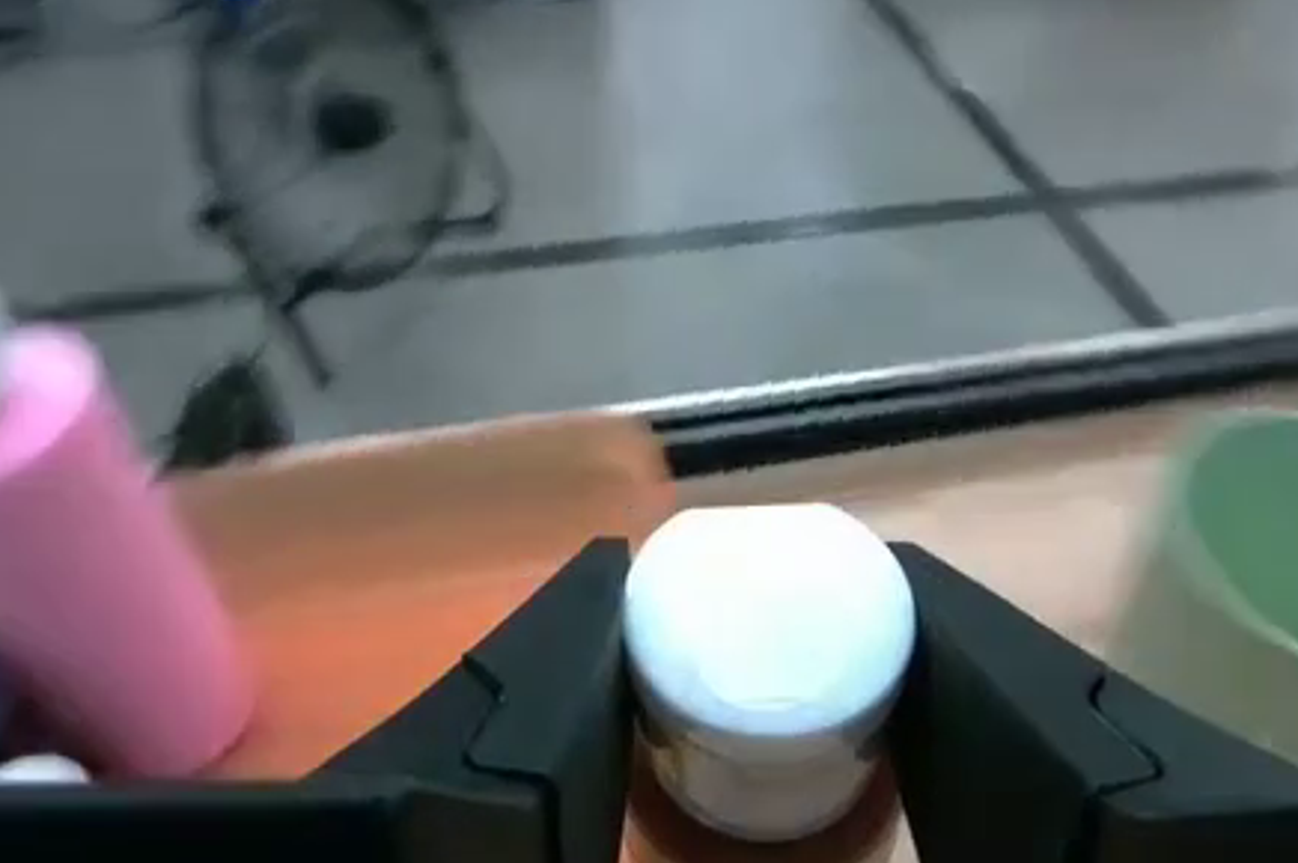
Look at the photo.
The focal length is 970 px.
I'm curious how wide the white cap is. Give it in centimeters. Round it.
The real-world width of the white cap is close to 2 cm.

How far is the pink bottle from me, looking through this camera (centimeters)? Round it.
The pink bottle is at a depth of 20 cm.

